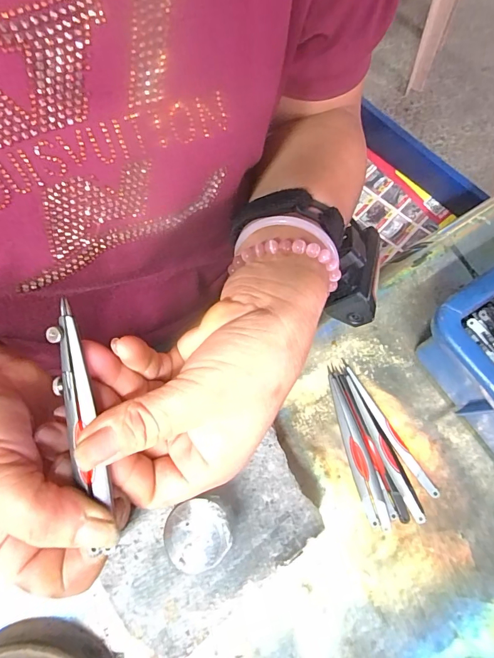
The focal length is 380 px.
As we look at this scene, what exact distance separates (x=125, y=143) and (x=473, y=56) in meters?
1.46

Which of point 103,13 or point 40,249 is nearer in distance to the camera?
point 103,13

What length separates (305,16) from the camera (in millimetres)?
192

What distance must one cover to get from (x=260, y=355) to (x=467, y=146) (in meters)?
1.22

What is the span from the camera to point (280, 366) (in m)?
0.17

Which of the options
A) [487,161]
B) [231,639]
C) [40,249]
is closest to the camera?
[40,249]

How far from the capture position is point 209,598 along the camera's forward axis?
0.20 m

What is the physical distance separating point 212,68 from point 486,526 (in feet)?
1.04

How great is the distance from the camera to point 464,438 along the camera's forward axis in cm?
26.8

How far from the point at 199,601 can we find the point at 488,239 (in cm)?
34.7

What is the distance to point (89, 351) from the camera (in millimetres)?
164

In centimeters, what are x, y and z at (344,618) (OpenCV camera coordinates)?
(6.0, 18.0, 23.2)

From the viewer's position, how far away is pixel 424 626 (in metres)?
0.23

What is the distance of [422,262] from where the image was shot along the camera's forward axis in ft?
1.02

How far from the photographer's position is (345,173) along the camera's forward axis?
0.25m

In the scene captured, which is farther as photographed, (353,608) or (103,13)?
(353,608)

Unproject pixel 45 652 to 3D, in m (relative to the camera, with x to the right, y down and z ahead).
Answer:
(-0.112, 0.180, 0.209)

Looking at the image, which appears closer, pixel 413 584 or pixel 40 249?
pixel 40 249

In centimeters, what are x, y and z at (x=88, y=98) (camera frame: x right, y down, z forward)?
(-6.8, -9.9, 16.1)

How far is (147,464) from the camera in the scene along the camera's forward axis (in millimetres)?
178

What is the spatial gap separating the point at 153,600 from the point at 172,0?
280mm

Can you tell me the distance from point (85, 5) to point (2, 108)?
1.98 inches

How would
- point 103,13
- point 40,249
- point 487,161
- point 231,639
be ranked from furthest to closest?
point 487,161 > point 231,639 > point 40,249 > point 103,13
